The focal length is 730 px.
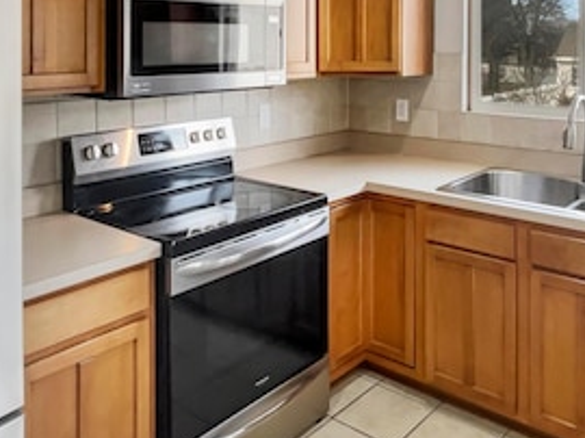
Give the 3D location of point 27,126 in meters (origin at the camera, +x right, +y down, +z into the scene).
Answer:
(-0.86, -0.30, 2.51)

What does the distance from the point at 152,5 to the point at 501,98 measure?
68.7 inches

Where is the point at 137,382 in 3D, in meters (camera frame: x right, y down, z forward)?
(-0.44, 0.48, 2.15)

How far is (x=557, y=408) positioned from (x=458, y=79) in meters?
1.66

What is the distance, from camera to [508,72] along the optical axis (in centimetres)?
336

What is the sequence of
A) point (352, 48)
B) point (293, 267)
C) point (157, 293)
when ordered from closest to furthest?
point (157, 293), point (293, 267), point (352, 48)

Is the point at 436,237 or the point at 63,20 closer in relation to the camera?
the point at 63,20

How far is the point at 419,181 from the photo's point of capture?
306 centimetres

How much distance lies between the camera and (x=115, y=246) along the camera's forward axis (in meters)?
2.13

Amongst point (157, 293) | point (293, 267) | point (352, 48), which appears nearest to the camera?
point (157, 293)

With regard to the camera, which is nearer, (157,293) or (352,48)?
(157,293)

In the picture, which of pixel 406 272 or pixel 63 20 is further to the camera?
pixel 406 272

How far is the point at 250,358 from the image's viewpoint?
2459 millimetres

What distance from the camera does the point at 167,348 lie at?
2189 mm

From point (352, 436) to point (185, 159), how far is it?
126cm

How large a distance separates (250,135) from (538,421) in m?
1.74

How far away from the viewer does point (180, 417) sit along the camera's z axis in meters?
2.25

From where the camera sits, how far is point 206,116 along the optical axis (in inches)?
123

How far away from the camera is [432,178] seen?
3.10m

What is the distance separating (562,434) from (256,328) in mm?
1167

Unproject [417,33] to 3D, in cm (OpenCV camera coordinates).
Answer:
(59, -87, 339)

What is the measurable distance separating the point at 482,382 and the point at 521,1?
5.74 ft

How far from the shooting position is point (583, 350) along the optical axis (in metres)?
2.43
